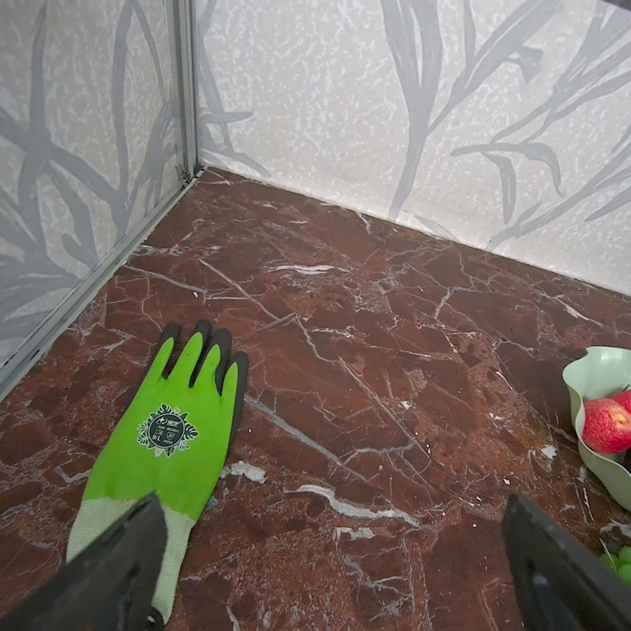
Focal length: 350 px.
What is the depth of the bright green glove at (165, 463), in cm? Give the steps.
True size ≈ 9.2 cm
Edges: (108, 443), (216, 482)
Size in pixels = sqrt((216 - 108)^2 + (482 - 443)^2) = 115 px
Distance = focal length * true size / size in pixels = 350 * 9.2 / 115 = 28.0 cm
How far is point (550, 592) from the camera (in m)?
0.076
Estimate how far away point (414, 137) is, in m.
0.596
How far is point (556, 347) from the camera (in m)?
0.532
